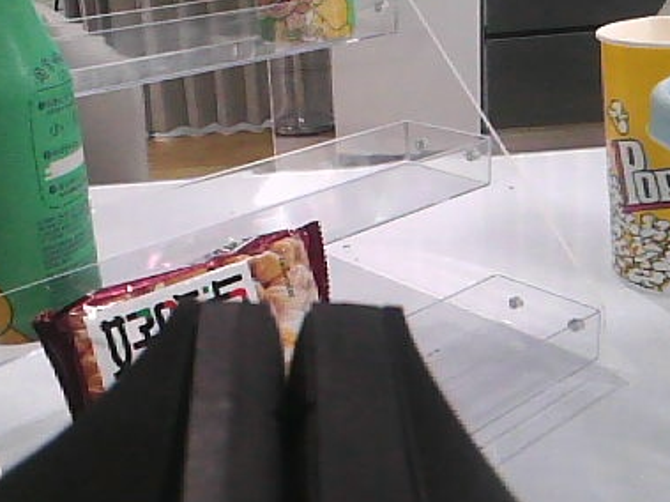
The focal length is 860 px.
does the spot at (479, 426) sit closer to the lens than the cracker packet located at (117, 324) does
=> No.
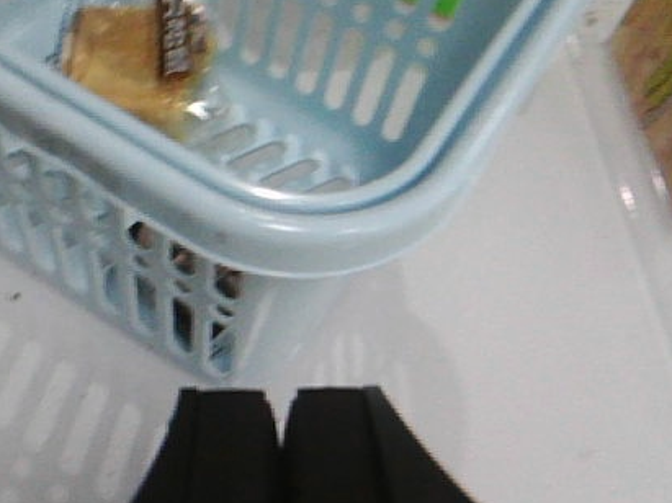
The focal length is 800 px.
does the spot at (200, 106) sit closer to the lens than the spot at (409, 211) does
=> No.
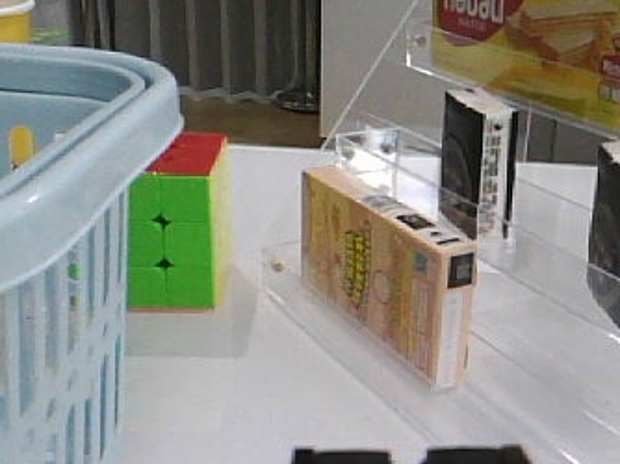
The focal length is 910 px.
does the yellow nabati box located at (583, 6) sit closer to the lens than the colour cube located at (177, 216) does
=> Yes.
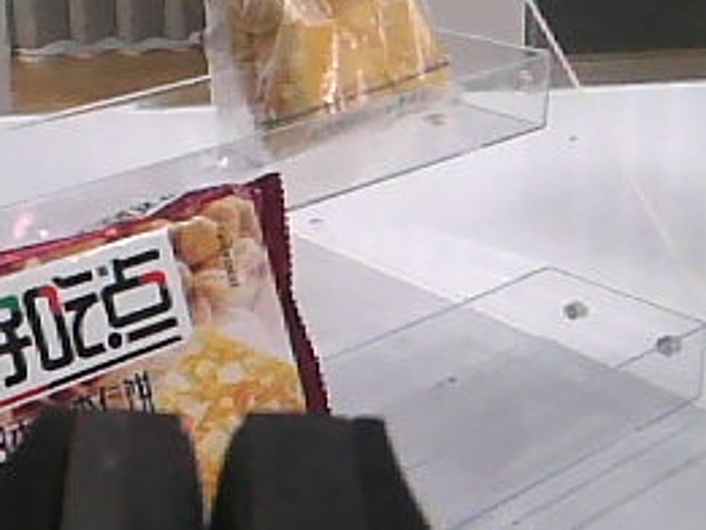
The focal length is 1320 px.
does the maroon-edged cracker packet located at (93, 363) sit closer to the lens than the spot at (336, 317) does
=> Yes.
